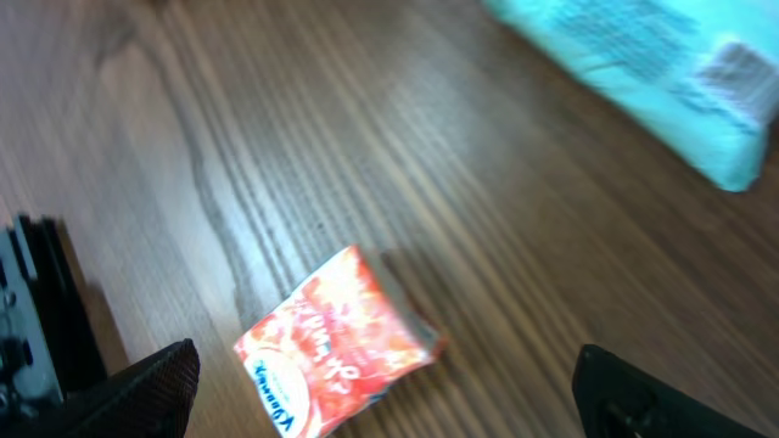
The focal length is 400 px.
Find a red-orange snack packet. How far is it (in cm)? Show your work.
Location: (345, 338)
Opposite edges: (295, 290), (372, 402)
Size in pixels = √((372 − 295)² + (402 − 290)²) = 136 px
Physical size ≈ 5.2 cm
Distance from the camera = focal length × physical size ÷ size in pixels = 400 × 5.2 ÷ 136 = 15.3 cm
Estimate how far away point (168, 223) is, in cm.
22.6
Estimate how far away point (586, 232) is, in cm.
15.1
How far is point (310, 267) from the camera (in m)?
0.191
